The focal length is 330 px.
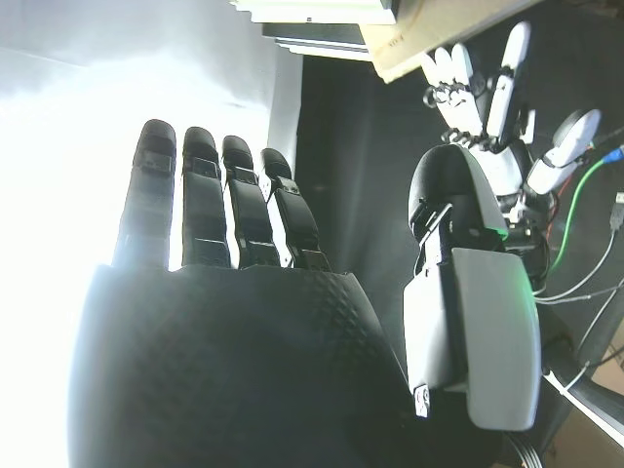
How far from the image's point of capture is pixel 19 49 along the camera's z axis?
35.9 cm

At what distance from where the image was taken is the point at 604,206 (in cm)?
80.0

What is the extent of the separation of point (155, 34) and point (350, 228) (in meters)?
0.629

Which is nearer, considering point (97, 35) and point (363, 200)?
point (97, 35)

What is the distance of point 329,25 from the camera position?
0.411 meters

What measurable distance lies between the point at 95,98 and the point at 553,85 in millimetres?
922

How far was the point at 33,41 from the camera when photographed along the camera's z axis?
0.367m

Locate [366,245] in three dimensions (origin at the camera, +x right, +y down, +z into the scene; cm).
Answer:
(12.7, -3.5, 95.1)

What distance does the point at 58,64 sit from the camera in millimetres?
396

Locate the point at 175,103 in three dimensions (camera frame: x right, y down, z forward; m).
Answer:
(-0.249, -0.261, 0.546)

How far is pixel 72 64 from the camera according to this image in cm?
40.8

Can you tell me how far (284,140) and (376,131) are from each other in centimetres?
24.9

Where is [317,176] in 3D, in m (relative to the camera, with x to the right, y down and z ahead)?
(-0.014, -0.225, 0.916)

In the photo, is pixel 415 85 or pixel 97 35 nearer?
pixel 97 35

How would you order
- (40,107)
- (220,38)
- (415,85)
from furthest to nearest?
(415,85)
(220,38)
(40,107)

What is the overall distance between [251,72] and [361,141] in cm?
34.1

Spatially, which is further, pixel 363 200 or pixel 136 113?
pixel 363 200

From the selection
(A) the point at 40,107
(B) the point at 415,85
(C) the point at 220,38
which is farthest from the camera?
(B) the point at 415,85

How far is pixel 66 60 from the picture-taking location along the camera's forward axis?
401mm

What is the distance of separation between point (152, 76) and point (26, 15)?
0.531ft

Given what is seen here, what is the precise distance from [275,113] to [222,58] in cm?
18.6

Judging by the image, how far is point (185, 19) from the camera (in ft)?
1.638

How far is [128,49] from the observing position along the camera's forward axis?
0.453m
